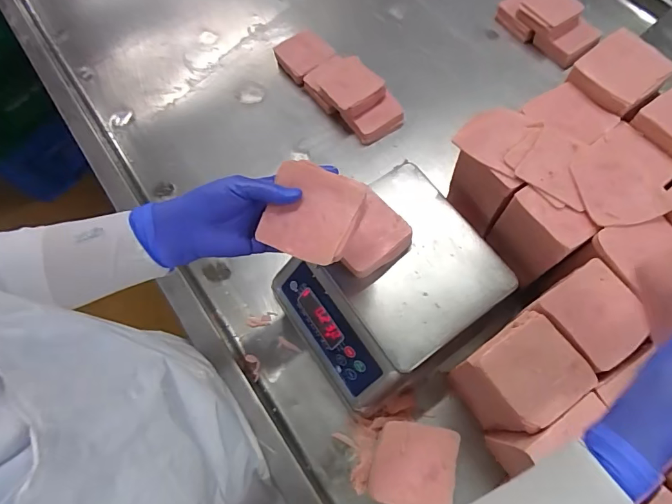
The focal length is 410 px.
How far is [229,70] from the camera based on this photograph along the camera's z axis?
822 millimetres

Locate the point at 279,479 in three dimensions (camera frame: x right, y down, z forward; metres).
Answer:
(-0.067, 0.279, 0.513)

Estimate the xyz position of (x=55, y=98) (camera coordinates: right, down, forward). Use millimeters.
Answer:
(-496, -274, 785)

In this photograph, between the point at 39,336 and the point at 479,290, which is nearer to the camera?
the point at 39,336

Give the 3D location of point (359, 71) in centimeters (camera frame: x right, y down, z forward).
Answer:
(4.3, -31.2, 71.3)

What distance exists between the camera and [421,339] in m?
0.470

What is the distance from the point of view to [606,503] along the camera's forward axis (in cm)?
24.4

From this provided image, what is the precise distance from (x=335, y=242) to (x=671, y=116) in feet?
1.397

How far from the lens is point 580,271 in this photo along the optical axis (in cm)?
41.7

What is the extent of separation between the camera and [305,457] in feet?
1.785

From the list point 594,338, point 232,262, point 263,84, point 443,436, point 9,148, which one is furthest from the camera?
point 9,148

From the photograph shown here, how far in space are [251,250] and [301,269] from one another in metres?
0.141

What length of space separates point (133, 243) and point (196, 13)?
732 mm

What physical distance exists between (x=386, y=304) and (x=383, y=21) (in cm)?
64.0

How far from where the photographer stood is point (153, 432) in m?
0.299

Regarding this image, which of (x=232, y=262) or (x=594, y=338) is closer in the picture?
(x=594, y=338)

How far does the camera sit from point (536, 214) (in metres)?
0.440

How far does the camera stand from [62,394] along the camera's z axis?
0.248 m

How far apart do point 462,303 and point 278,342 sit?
0.276 metres

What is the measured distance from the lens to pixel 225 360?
574 mm

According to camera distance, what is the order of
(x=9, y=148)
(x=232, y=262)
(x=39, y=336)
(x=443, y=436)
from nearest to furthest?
(x=39, y=336) < (x=443, y=436) < (x=232, y=262) < (x=9, y=148)

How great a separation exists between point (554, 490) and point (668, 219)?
33.5cm

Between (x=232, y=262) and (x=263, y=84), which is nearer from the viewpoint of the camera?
(x=232, y=262)
